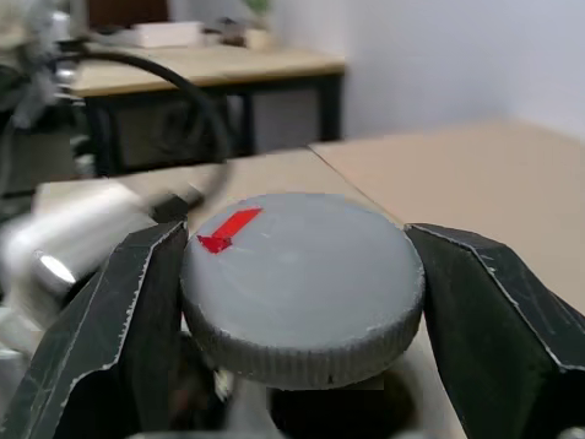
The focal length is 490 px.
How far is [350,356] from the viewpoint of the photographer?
0.08m

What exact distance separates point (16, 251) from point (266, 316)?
10.7 centimetres

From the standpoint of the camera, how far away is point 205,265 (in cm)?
9.3

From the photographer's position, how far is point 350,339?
3.12 inches

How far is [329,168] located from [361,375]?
2.098 ft

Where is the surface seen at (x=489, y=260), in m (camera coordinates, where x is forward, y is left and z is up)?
(0.076, -0.030, -0.006)

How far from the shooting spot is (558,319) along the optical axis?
0.07m

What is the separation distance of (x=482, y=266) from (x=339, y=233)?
3.4cm

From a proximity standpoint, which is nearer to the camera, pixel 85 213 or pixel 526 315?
pixel 526 315

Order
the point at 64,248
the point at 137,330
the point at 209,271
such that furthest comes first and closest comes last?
the point at 64,248 > the point at 209,271 > the point at 137,330

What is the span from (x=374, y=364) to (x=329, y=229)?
32 millimetres

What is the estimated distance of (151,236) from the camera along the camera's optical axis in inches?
3.37

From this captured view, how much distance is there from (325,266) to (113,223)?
3.61 inches

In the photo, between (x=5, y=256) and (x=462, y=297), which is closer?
(x=462, y=297)

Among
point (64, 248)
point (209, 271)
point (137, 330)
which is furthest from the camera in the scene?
point (64, 248)

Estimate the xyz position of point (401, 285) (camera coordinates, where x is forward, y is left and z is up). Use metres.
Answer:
(0.090, -0.020, -0.012)

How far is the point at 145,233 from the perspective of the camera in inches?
3.42

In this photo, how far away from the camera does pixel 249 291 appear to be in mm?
87

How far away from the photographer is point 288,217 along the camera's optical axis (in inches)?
4.25

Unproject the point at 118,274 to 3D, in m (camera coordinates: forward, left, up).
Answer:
(0.072, 0.026, -0.008)

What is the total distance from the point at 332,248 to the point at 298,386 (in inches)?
1.17

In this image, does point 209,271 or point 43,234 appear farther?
point 43,234

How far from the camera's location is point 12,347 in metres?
0.23
